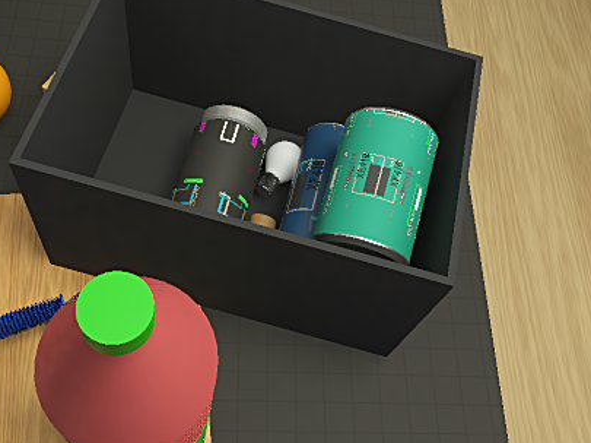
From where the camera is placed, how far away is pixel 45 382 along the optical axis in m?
0.32

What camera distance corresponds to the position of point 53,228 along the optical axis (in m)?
0.53

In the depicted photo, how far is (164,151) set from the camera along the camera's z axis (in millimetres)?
663

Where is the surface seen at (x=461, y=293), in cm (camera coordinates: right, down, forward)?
(15.3, 6.5, 64.9)

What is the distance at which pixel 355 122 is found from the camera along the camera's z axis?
0.53 metres

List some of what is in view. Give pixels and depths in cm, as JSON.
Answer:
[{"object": "can", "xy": [378, 183], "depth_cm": 50.1}, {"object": "jar", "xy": [222, 161], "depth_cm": 58.7}, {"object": "bottle", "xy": [130, 382], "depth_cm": 29.9}]

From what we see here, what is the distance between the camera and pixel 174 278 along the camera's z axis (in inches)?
22.19

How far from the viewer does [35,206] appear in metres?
0.50

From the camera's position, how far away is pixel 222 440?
56.2cm

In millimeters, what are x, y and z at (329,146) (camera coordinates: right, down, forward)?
(29, -64, 604)

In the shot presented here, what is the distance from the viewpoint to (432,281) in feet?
1.51
